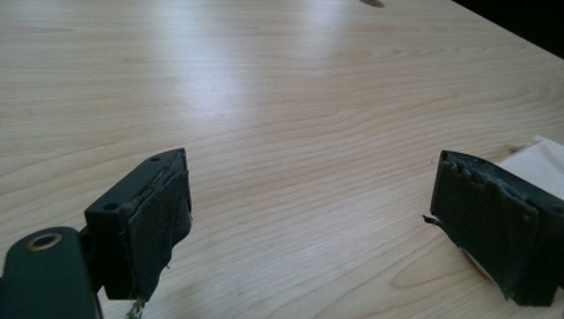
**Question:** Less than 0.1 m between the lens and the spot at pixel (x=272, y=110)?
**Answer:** no

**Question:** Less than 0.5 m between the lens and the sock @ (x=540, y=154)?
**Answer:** yes

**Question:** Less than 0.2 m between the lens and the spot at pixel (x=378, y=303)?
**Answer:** yes

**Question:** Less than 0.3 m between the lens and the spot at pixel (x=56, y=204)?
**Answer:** yes

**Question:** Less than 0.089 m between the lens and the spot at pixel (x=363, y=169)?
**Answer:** no

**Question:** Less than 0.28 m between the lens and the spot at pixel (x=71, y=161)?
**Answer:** yes

